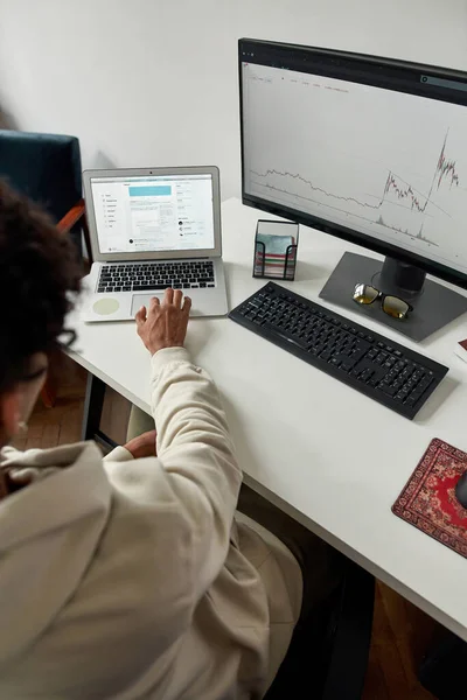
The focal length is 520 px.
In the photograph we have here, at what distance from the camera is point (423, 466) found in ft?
2.72

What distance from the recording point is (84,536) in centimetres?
45

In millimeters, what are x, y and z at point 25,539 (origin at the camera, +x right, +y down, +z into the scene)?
(-170, 155, 425)

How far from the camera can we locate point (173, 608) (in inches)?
18.9

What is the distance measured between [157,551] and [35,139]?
1577 mm

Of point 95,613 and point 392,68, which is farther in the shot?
point 392,68

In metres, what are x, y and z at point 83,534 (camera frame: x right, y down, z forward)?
(-0.13, 0.16, 0.45)

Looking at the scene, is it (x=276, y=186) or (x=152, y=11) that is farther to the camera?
(x=152, y=11)

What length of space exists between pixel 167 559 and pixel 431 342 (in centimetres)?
76

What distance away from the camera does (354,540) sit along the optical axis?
0.75 metres

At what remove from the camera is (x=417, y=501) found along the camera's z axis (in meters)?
0.79

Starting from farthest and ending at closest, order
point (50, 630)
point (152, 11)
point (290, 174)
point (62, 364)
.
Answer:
point (152, 11)
point (290, 174)
point (62, 364)
point (50, 630)

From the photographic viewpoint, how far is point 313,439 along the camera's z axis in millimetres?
870

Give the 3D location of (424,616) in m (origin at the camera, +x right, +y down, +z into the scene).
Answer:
(0.50, 0.69, 1.35)

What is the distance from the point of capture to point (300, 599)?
86cm

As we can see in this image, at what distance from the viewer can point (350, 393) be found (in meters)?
0.94

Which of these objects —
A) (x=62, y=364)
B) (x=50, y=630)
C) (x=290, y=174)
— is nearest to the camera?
(x=50, y=630)

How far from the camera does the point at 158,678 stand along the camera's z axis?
1.82ft

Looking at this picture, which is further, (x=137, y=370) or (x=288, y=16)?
(x=288, y=16)

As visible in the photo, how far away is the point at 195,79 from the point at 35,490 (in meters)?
1.39

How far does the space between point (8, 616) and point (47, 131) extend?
2.10 metres

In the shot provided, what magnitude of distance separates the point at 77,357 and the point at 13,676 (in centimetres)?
66

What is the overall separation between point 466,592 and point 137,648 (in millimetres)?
462
